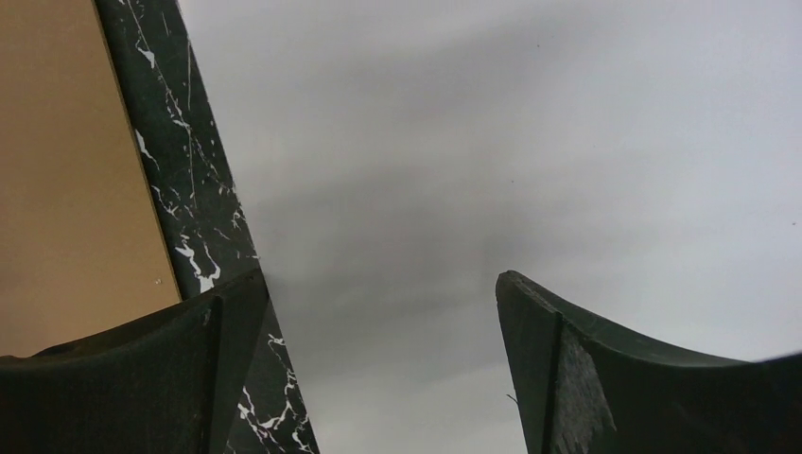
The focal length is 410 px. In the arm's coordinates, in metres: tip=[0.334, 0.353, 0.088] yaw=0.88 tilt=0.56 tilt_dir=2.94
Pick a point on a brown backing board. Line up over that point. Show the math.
Brown backing board: pixel (87, 278)
Where the gripper would land: (420, 220)
Offset right in the picture ≈ -0.247 m
Offset up in the picture ≈ -0.070 m
Picture right, in the arm's axes = (cos(yaw), sin(yaw)) = (cos(0.88), sin(0.88)) = (0.637, 0.771)
Picture up, in the arm's axes = (-sin(yaw), cos(yaw)) = (-0.771, 0.637)
Move = offset right · picture right + offset up · picture up = -0.247 · (0.637, 0.771) + (-0.070) · (-0.771, 0.637) = (-0.103, -0.235) m
Goal = tip + move = (0.334, 0.353) + (-0.103, -0.235) = (0.231, 0.118) m
Length of the move = √((-0.103)² + (-0.235)²) = 0.257 m
Lined up before moving (within 0.02 m)? 0.257 ≥ 0.02, so no
